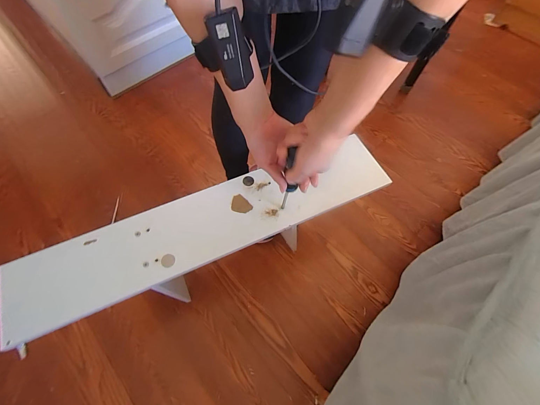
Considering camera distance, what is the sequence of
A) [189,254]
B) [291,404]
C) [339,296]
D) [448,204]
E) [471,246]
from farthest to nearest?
[448,204] → [339,296] → [291,404] → [471,246] → [189,254]

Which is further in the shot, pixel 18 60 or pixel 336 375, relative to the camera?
pixel 18 60

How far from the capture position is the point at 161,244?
48.9 cm

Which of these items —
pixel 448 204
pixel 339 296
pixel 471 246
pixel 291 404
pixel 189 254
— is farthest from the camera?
pixel 448 204

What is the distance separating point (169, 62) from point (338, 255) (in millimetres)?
972

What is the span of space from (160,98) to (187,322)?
82.4 cm

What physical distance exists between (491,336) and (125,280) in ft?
1.76

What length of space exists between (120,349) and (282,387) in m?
0.42

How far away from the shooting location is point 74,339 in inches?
26.19

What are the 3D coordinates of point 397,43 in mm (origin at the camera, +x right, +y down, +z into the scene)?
(108, -136, 231)

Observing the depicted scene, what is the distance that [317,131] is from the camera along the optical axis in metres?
0.30

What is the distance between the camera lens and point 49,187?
84.8cm

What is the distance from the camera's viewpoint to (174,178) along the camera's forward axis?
0.89m

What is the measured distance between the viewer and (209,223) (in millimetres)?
511

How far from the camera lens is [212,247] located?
1.628 ft

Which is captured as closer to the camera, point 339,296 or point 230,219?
point 230,219

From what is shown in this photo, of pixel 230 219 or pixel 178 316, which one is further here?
pixel 178 316

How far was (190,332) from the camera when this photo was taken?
712 mm

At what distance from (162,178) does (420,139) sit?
0.94 meters

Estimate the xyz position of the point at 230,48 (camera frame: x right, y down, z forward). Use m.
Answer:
(-0.040, -0.152, 0.257)

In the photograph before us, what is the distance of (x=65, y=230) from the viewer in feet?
2.56

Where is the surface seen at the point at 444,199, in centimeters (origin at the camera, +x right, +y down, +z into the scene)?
(56.4, -1.0, 89.2)

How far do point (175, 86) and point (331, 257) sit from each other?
862mm
